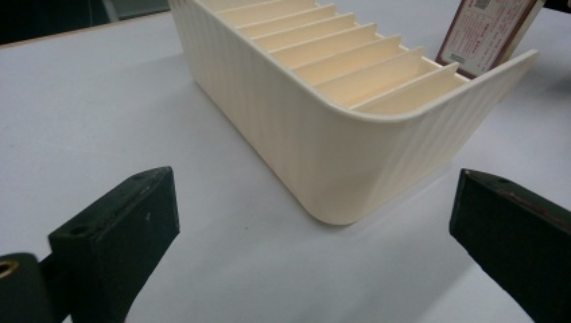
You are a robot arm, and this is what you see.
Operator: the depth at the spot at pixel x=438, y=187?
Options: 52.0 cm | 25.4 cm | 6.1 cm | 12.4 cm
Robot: 25.4 cm
